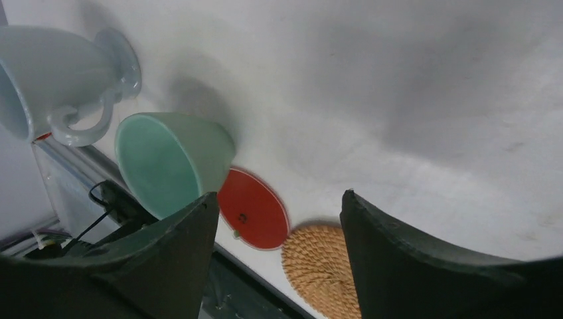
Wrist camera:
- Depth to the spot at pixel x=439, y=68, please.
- 141 mm.
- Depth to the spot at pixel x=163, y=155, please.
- 248 mm.
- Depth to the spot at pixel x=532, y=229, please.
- 150 mm.
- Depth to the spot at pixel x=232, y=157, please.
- 235 mm.
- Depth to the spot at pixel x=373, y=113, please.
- 168 mm.
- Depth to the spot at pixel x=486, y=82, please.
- 134 mm.
